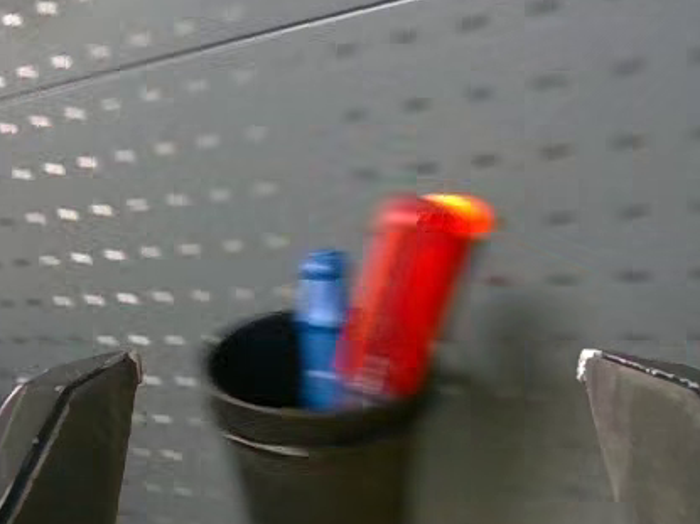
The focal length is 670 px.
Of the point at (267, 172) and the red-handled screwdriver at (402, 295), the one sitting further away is the point at (267, 172).
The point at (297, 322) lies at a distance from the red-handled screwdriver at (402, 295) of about 84 mm.
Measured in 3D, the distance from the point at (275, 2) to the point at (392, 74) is 58 mm.
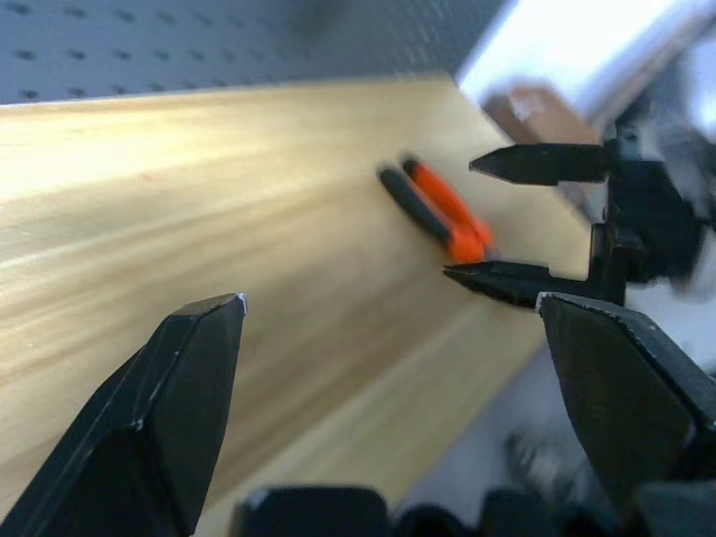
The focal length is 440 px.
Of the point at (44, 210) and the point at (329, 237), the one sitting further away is the point at (329, 237).
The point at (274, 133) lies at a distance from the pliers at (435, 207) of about 140 mm.
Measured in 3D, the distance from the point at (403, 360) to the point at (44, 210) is 207 mm.
